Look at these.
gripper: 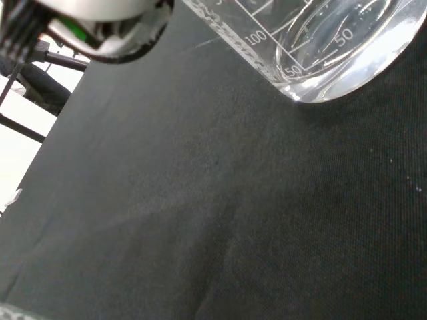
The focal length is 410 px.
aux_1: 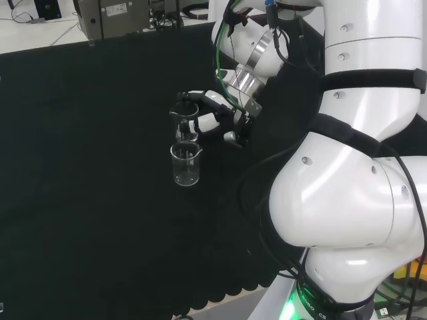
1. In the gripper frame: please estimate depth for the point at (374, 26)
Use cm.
13.7
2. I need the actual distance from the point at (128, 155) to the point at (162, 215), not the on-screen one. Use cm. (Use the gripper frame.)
9.8
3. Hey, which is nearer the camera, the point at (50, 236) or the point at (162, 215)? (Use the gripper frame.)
point at (162, 215)
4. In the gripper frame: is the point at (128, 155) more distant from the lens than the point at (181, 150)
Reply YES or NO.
YES.
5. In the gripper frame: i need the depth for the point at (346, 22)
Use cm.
13.7
